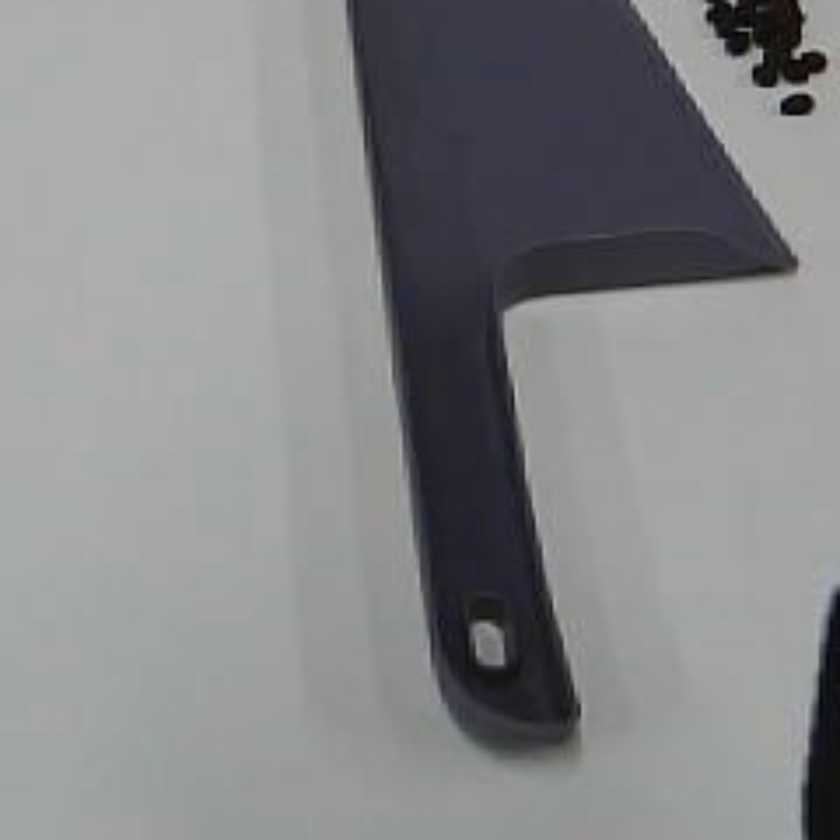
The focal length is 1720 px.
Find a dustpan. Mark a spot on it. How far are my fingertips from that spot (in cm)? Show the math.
Where the fingertips would meet: pixel (300, 717), depth ≈ 12.1 cm
Dustpan: pixel (533, 99), depth ≈ 50.2 cm
Forward = object depth − fingertip depth = 50.2 − 12.1 = 38.1 cm
Right of the fingertips ≈ 6.7 cm
Down from the fingertips ≈ -7.9 cm
Straight-line distance = √(forward² + right² + down²) = √(38.1² + 6.7² + (-7.9)²) = 39.5 cm
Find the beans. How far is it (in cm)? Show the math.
Location: (764, 19)
Edges: (712, 32), (803, 7)
Apparent size = √((803 − 712)² + (32 − 7)²) = 94 px
True size ≈ 2.9 cm
Distance from the camera = focal length × true size ÷ apparent size = 1720 × 2.9 ÷ 94 = 53.1 cm
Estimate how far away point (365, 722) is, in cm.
38.1
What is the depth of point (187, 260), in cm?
47.2
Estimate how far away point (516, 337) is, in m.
0.449
